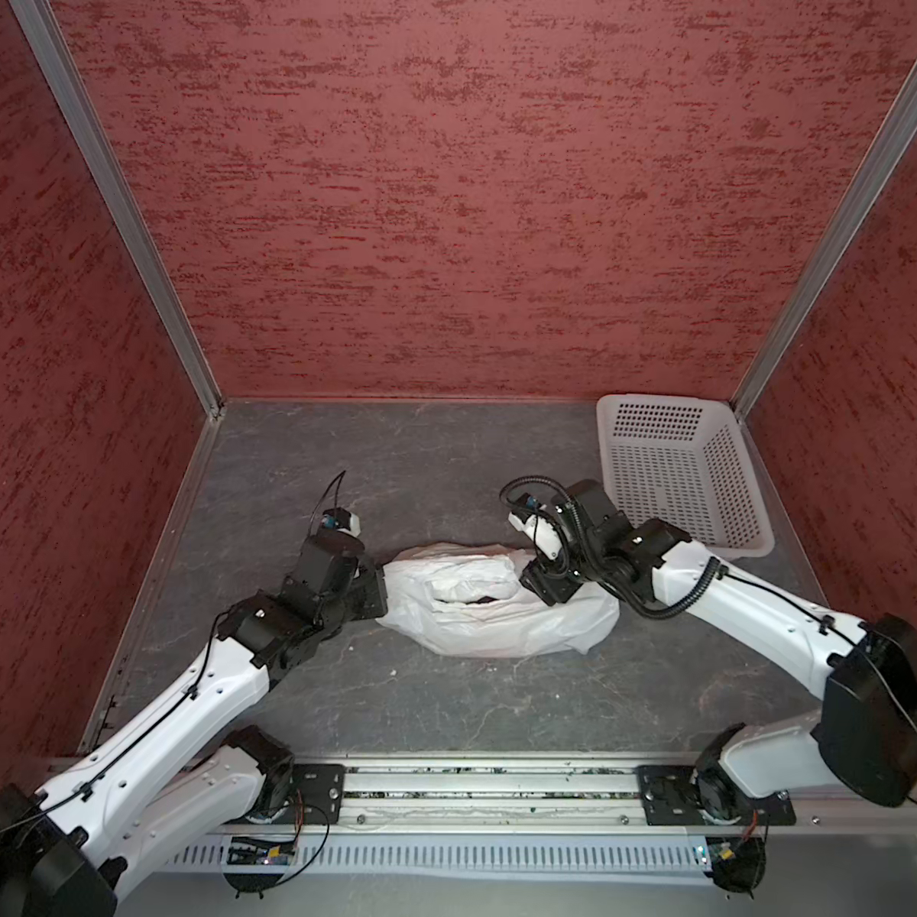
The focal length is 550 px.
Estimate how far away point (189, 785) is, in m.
0.567
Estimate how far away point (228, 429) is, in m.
1.197
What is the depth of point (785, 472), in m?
1.137
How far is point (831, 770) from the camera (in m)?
0.503
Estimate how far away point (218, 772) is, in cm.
59.9
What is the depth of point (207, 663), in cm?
51.1
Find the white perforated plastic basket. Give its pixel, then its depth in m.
(690, 456), 1.144 m
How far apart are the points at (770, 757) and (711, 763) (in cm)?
10.1
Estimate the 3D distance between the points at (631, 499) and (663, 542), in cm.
48.8
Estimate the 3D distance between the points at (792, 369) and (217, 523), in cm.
116.8
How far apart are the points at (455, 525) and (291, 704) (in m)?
0.406
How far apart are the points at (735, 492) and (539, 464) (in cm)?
36.3
